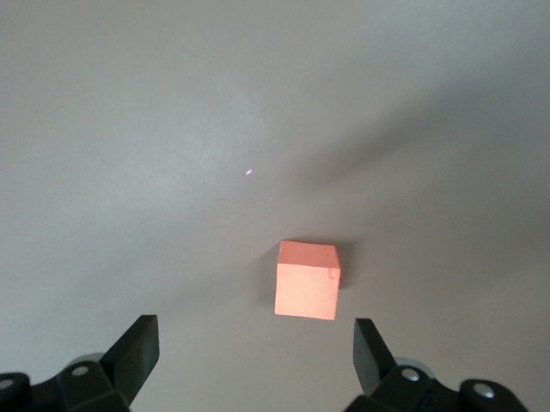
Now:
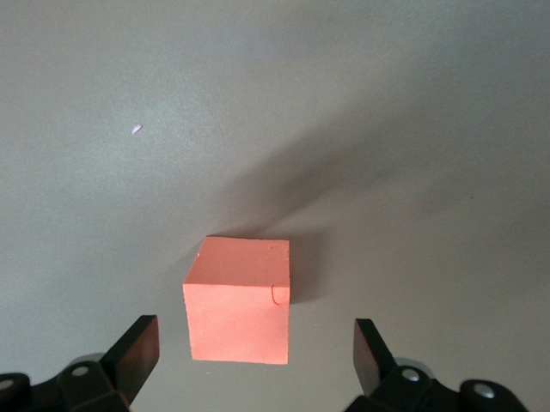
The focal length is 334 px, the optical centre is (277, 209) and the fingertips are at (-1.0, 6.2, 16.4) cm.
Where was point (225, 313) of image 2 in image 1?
[300, 283]
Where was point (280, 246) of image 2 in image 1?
[330, 248]
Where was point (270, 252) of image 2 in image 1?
[324, 251]
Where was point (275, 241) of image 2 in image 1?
[326, 245]
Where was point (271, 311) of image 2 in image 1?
[328, 283]
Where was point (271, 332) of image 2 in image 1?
[326, 297]
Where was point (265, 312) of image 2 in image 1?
[324, 284]
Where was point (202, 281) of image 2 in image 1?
[288, 262]
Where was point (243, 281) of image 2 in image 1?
[312, 264]
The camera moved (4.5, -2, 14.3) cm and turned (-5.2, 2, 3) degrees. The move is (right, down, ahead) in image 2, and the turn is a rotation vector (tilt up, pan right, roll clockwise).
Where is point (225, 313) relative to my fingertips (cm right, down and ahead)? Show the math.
In image 1: (300, 283)
Lens distortion: small
With the camera's turn undone = (300, 283) rotated by (5.2, -2, -3) degrees = (291, 251)
Parallax in x = 291 - 225 = 66 px
Pixels from centre = 291 - 277 = 14 px
Depth = (focal length · move right - pixels from centre · move ahead) / parallax = (334 · 4.5 - 14 · 14.3) / 66 = (1503 - 200.2) / 66 = 1302.8 / 66 = 19.7 cm
Right of the camera = (x - centre x) · depth / focal length = (225 - 277) · 19.7 / 334 = -3.1 cm
Down from the camera = (y - centre y) · depth / focal length = (313 - 209) · 19.7 / 334 = 6.1 cm
Offset = (right, down, depth) - fingertips = (-3.1, 6.1, 19.7) - (-1.0, 6.2, 16.4) = (-2.1, -0.1, 3.3) cm
Between the fingers? no
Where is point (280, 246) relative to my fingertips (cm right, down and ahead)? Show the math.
In image 1: (330, 248)
Lens distortion: small
With the camera's turn undone = (330, 248) rotated by (5.2, -2, -3) degrees = (319, 215)
Parallax in x = 319 - 280 = 39 px
Pixels from centre = 319 - 277 = 42 px
Depth = (focal length · move right - pixels from centre · move ahead) / parallax = (334 · 4.5 - 42 · 14.3) / 39 = (1503 - 600.6) / 39 = 902.4 / 39 = 23.1 cm
Right of the camera = (x - centre x) · depth / focal length = (280 - 277) · 23.1 / 334 = 0.2 cm
Down from the camera = (y - centre y) · depth / focal length = (246 - 209) · 23.1 / 334 = 2.6 cm
Offset = (right, down, depth) - fingertips = (0.2, 2.6, 23.1) - (-1.0, 6.2, 16.4) = (1.2, -3.6, 6.7) cm
Between the fingers? no
